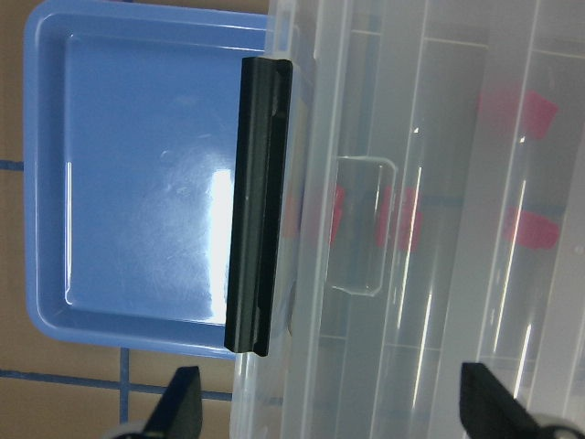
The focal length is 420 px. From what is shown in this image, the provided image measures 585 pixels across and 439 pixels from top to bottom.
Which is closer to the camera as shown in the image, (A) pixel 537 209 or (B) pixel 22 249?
(A) pixel 537 209

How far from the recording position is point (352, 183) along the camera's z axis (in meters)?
0.42

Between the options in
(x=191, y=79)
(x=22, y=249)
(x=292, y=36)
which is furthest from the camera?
(x=22, y=249)

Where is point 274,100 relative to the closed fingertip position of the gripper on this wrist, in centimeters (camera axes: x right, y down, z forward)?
(-2.4, -12.4, 7.4)

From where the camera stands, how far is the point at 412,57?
0.40 metres

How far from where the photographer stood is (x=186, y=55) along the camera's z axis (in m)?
0.41

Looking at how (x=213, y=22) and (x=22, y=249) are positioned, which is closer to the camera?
(x=213, y=22)

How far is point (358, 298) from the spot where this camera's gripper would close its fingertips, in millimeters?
283

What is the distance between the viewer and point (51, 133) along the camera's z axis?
16.23 inches

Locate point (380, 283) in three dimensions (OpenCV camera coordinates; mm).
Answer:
(88, 63, 433)

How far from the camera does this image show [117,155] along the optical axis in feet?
1.40

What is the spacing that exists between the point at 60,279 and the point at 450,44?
45.3 cm

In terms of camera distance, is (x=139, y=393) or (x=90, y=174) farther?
(x=139, y=393)

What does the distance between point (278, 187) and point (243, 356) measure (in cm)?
10.9

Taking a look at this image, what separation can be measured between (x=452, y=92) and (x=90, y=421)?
522 mm

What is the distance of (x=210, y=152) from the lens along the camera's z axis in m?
0.42

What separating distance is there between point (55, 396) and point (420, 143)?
1.584 ft

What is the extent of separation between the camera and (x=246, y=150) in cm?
23.9

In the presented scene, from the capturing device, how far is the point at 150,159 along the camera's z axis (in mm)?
424

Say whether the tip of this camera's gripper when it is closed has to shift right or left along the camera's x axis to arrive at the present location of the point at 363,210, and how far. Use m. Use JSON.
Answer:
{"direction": "right", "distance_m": 0.056}

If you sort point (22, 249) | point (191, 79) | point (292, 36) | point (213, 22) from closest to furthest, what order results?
point (292, 36) < point (213, 22) < point (191, 79) < point (22, 249)

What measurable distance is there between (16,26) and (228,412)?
0.45 metres

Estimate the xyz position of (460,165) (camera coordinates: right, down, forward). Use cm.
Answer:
(15.9, -5.4, 40.9)

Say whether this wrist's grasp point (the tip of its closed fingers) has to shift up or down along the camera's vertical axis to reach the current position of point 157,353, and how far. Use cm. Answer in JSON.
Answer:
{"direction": "down", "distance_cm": 8.6}

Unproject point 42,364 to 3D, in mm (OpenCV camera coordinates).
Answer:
(-282, 160, 471)

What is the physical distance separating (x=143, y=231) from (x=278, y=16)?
0.28 meters

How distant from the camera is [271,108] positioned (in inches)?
9.25
